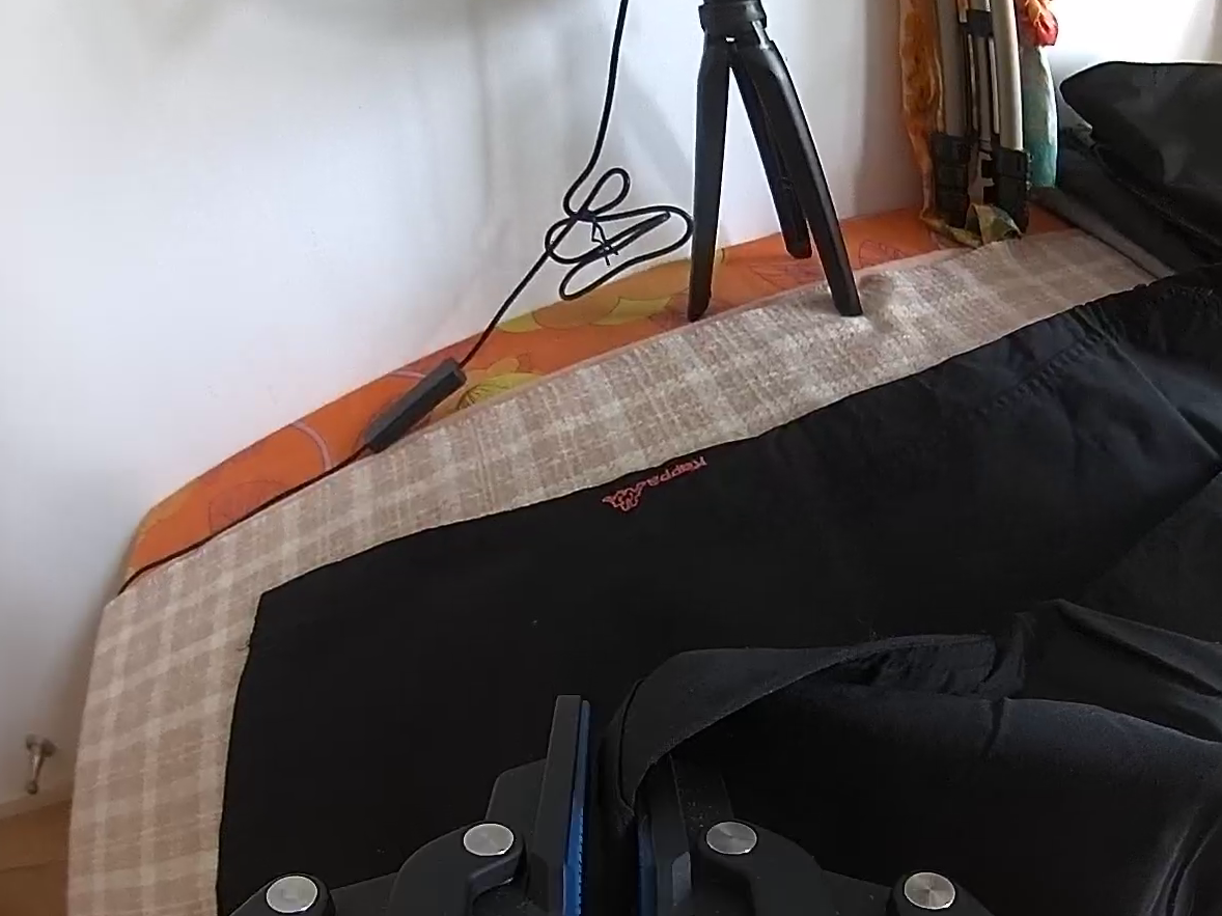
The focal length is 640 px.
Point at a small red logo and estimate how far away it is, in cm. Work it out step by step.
Pixel: (622, 499)
Opposite edges: (611, 506), (705, 459)
Span in pixels = √((705 - 611)² + (506 - 459)²) = 105 px
Real span ≈ 4.5 cm
Depth = focal length × real span / span in pixels = 640 × 4.5 / 105 = 27.4 cm
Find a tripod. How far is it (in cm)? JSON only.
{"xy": [738, 49], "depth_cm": 23.0}
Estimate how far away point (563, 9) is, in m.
0.260
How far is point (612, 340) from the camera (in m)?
0.355
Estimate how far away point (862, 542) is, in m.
0.222
